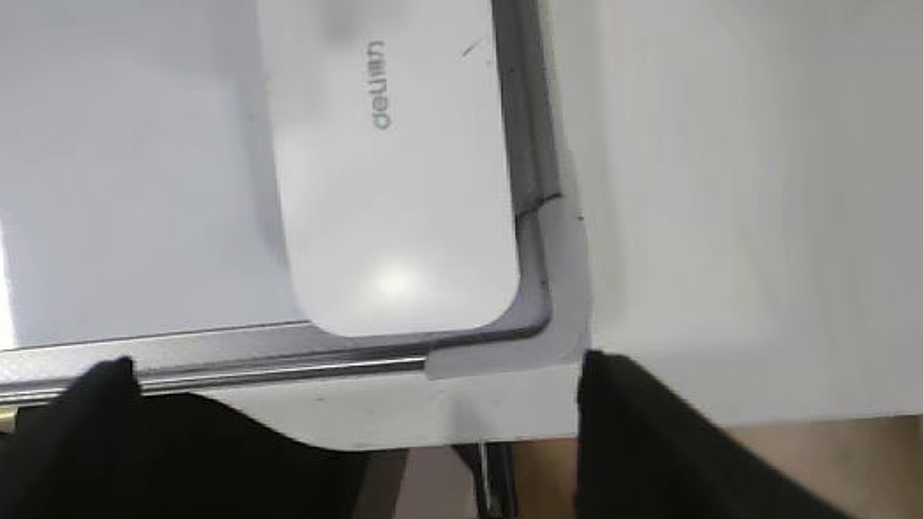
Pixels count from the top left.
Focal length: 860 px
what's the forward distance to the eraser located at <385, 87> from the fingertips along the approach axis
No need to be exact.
It's 0.12 m.
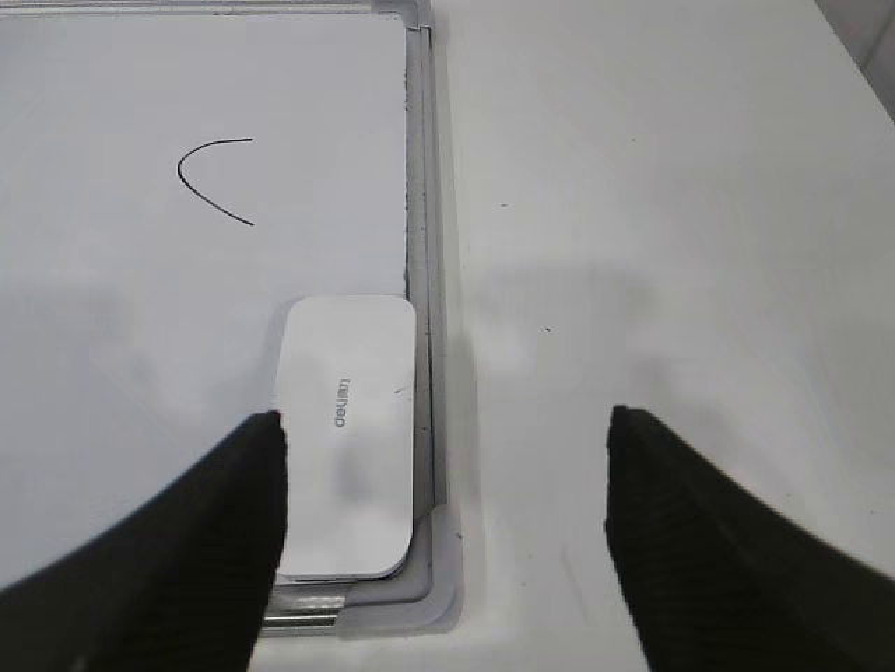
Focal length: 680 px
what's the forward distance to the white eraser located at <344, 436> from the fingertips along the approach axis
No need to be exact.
It's 0.14 m.
